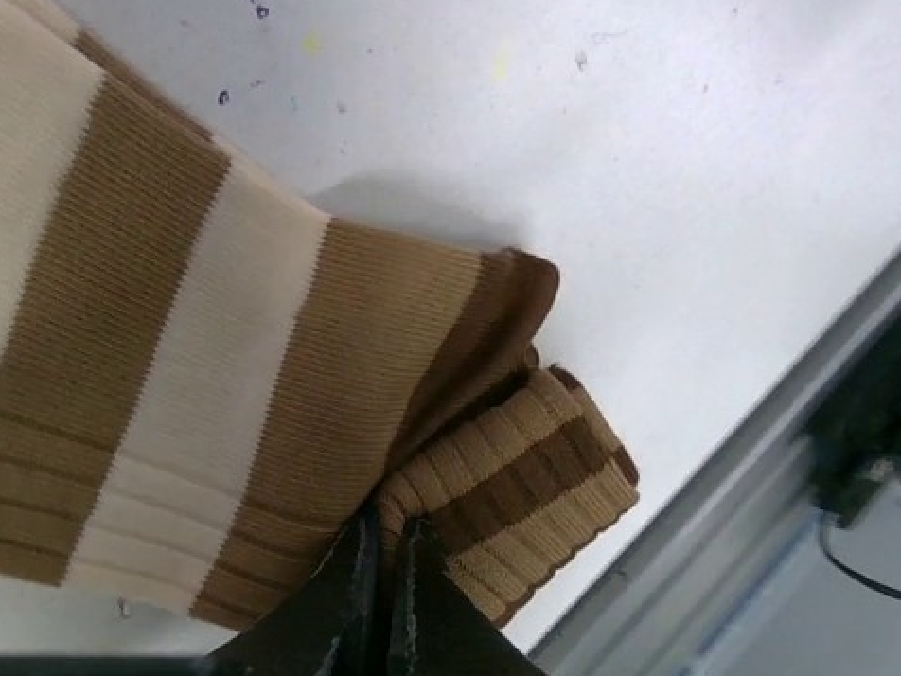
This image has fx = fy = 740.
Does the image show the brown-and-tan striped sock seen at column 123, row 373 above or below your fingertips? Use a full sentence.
In the image, the brown-and-tan striped sock seen at column 123, row 373 is above the fingertips.

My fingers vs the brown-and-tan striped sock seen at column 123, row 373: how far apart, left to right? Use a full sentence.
Seen from the wrist camera, the brown-and-tan striped sock seen at column 123, row 373 is offset from the fingertips by 1.7 in to the left.

